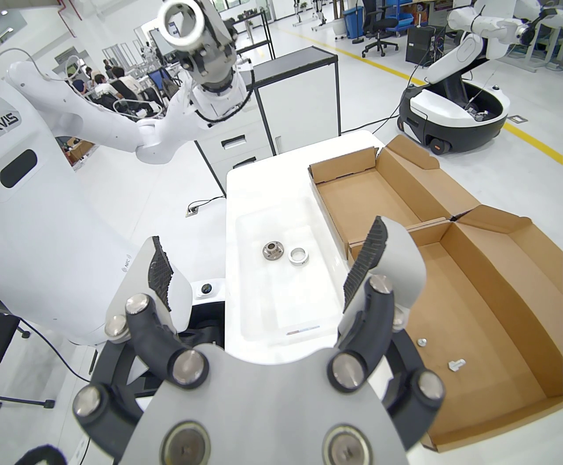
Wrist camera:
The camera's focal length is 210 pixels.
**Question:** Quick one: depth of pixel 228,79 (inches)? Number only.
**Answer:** 13.7

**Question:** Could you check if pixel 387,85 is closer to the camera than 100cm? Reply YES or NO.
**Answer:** NO

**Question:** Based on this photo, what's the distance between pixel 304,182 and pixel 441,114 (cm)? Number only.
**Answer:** 145.7

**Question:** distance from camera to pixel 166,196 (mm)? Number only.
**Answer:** 2236

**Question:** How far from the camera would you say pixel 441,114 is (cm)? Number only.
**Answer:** 141.7

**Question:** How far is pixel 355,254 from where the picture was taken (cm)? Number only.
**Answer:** 44.4

